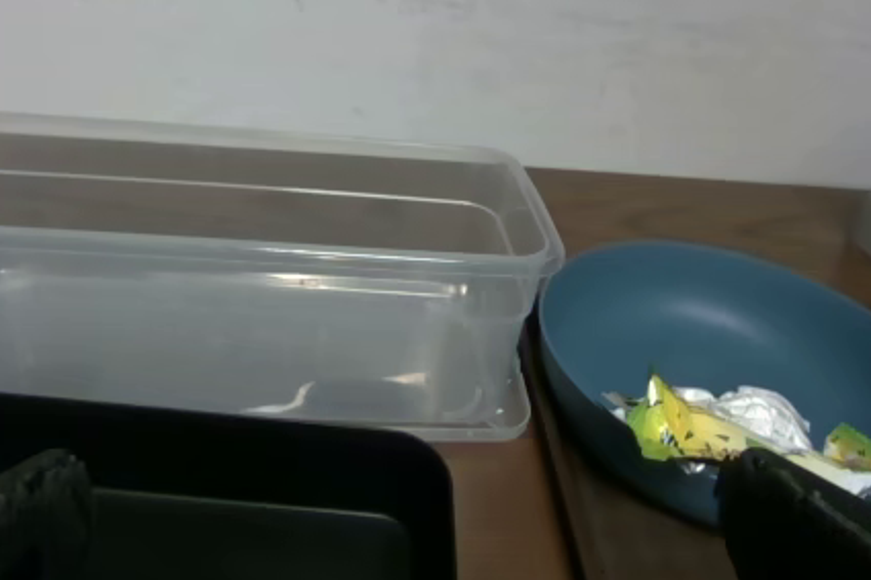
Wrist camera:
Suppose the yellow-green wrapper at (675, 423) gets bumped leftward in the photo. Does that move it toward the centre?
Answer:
yes
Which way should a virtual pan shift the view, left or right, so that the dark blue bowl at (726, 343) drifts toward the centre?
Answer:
right
